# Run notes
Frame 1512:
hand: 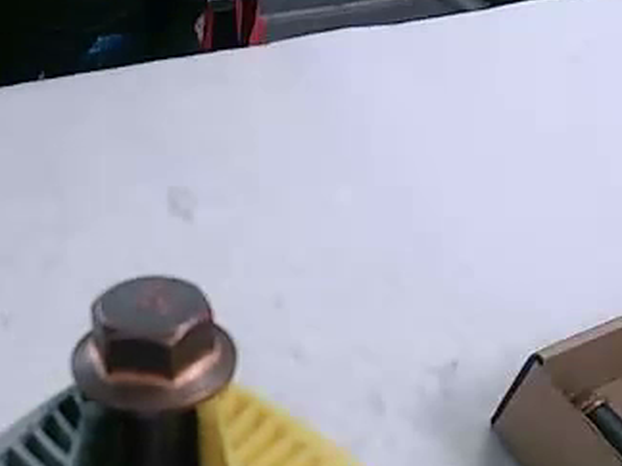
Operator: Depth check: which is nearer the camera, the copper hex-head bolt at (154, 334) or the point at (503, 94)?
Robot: The copper hex-head bolt at (154, 334).
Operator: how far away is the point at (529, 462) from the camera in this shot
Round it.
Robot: Approx. 41 cm.
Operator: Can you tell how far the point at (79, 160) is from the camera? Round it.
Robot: Approx. 52 cm.
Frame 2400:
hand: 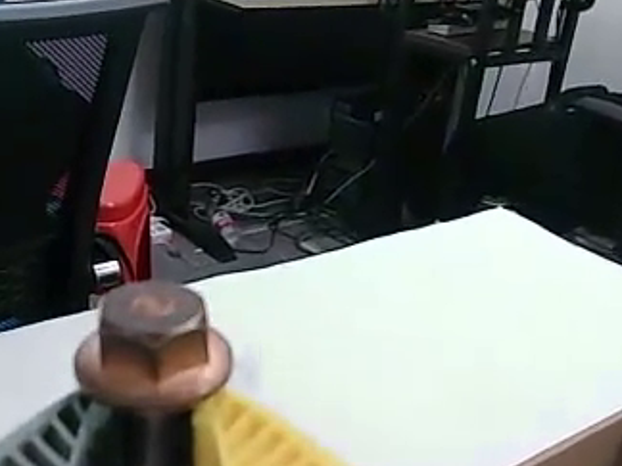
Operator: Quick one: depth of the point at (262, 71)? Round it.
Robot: Approx. 288 cm.
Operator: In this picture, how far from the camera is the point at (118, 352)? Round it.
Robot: Approx. 12 cm.
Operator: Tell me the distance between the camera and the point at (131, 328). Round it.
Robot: Approx. 12 cm.
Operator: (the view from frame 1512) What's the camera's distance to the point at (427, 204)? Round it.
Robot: Approx. 54 cm.
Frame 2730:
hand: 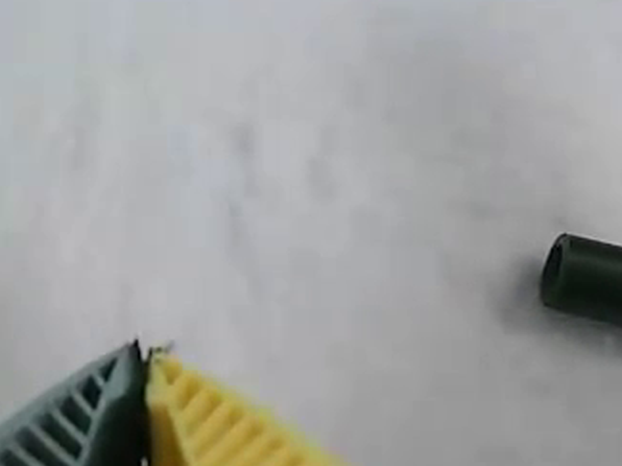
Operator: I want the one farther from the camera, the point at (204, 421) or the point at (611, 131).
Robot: The point at (611, 131).
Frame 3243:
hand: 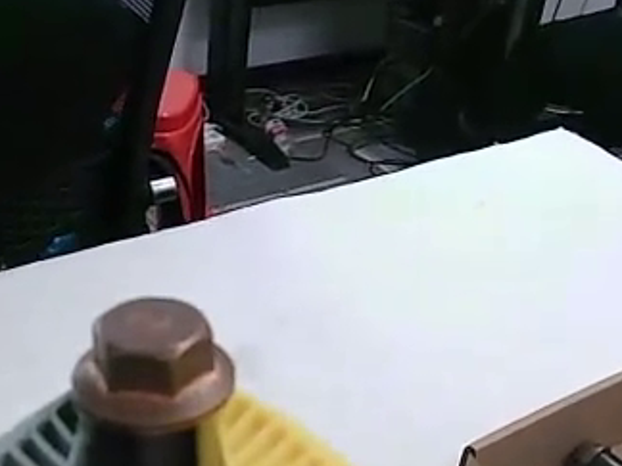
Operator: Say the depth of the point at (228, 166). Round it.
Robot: Approx. 247 cm.
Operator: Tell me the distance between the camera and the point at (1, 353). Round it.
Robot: Approx. 52 cm.
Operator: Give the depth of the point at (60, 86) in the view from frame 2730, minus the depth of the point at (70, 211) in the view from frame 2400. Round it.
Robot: -65 cm.
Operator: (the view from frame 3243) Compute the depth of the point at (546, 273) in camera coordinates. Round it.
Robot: Approx. 70 cm.
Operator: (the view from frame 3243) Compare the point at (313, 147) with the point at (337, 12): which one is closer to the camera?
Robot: The point at (313, 147).
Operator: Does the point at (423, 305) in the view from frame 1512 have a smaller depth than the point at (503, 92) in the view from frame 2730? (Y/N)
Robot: N.
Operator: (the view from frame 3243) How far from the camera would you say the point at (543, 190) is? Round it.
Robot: Approx. 82 cm.
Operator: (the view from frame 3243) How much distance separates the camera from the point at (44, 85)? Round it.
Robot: Approx. 79 cm.
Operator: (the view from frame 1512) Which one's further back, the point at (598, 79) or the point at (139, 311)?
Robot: The point at (598, 79).
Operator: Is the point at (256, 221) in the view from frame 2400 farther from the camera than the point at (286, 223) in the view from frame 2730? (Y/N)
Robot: Y.
